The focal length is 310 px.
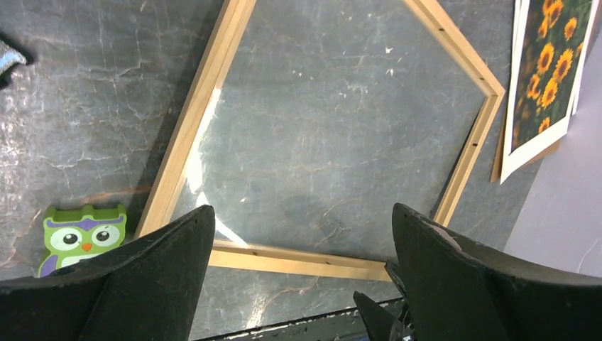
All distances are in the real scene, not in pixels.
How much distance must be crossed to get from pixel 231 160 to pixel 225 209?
4.8 cm

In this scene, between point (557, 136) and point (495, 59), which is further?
point (557, 136)

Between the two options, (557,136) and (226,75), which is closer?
(226,75)

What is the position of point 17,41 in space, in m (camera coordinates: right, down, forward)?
(-0.171, -0.077, 0.180)

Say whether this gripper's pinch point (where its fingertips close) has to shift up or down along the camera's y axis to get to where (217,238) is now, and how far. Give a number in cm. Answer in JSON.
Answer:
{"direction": "down", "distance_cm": 4.6}

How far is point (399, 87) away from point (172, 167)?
0.271m

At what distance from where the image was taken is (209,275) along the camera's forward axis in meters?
0.305

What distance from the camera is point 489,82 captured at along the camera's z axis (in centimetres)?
45.8

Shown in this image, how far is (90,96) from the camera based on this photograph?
20.7cm

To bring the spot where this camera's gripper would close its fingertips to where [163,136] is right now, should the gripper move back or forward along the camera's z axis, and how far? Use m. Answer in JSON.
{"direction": "forward", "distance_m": 0.092}

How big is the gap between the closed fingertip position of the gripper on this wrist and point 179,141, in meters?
0.134

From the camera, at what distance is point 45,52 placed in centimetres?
18.8

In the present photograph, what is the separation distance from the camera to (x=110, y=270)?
0.073m

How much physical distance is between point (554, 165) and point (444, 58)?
0.544m

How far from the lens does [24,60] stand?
0.170 m

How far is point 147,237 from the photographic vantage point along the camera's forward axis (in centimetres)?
10.1

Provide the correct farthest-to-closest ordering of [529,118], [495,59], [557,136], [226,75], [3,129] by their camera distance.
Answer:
[557,136], [529,118], [495,59], [226,75], [3,129]

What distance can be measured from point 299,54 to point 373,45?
9.3 centimetres

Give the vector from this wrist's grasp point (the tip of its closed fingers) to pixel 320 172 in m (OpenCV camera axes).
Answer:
(0.018, -0.017, 0.194)

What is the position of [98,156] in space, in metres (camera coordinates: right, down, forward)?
(-0.150, -0.011, 0.220)

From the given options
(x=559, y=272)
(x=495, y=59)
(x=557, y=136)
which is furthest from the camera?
(x=557, y=136)

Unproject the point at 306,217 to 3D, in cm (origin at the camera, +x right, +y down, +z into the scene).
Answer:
(0.0, 5.3, 35.2)

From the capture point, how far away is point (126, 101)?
0.219 metres

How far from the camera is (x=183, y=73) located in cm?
23.5

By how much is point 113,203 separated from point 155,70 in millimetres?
107

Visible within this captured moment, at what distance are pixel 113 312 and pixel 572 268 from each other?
0.894m

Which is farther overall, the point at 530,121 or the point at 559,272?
the point at 530,121
